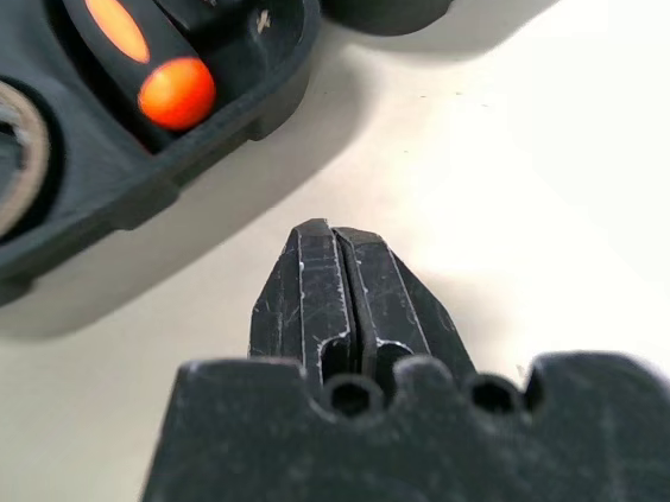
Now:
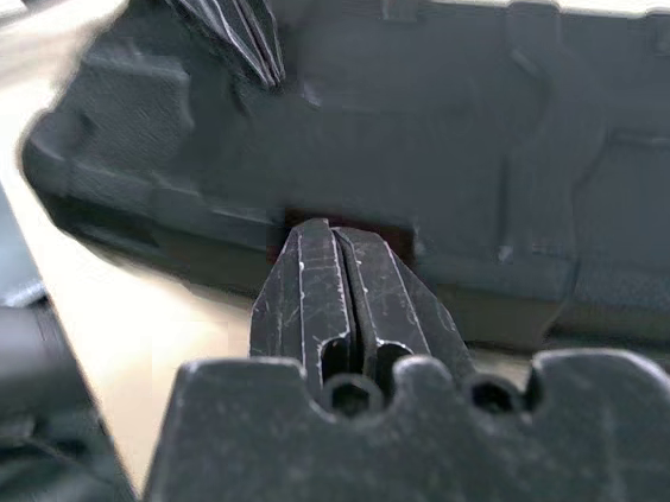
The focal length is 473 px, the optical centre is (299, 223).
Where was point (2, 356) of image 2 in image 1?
out of view
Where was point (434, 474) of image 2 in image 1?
on the gripper
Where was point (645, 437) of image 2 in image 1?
on the gripper
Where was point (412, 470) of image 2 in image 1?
on the gripper
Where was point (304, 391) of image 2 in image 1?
on the gripper
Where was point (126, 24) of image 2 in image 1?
out of view
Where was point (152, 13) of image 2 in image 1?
out of view
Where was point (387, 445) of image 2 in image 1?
on the gripper
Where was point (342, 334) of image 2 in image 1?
on the gripper
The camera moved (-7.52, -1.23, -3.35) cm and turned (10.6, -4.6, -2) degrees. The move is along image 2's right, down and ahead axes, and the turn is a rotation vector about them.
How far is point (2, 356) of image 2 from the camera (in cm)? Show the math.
Same point in image 1: out of view, so can't triangulate
Depth by eye ≈ 34.5 cm
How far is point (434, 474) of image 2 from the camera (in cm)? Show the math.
Same point in image 1: it moves with the camera, so can't triangulate
Depth by eye ≈ 4.0 cm
